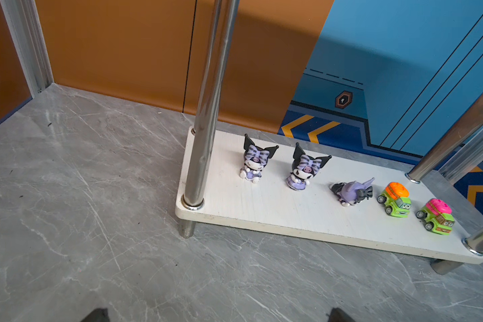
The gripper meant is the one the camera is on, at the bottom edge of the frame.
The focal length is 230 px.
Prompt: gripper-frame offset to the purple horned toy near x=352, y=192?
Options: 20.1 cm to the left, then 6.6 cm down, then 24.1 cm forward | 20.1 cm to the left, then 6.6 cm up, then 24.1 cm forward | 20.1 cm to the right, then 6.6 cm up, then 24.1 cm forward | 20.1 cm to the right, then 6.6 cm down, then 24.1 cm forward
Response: 20.1 cm to the right, then 6.6 cm down, then 24.1 cm forward

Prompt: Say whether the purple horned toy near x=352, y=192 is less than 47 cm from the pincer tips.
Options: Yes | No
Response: Yes

